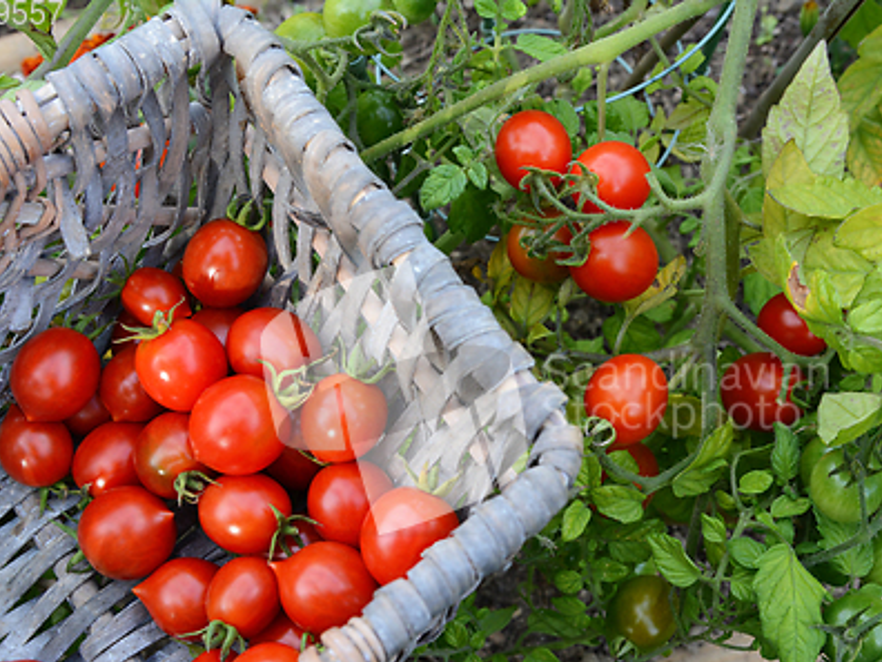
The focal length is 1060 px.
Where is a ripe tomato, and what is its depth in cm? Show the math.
Position in the image: (324, 585)
Endpoints: (279, 594), (370, 578)
Apparent span = √((370 − 279)² + (594 − 578)²) = 92 px
Physical span ≈ 3.5 cm
Distance = focal length × physical span ÷ apparent span = 1060 × 3.5 ÷ 92 = 40.3 cm
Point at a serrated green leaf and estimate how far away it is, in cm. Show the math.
Position in the image: (809, 119)
Endpoints: (809, 166), (820, 43)
Apparent span = √((820 − 809)² + (166 − 43)²) = 123 px
Physical span ≈ 5.3 cm
Distance = focal length × physical span ÷ apparent span = 1060 × 5.3 ÷ 123 = 45.7 cm
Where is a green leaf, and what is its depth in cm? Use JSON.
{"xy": [789, 609], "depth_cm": 41.9}
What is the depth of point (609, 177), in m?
0.458
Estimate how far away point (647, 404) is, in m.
0.449
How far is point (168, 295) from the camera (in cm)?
46.1
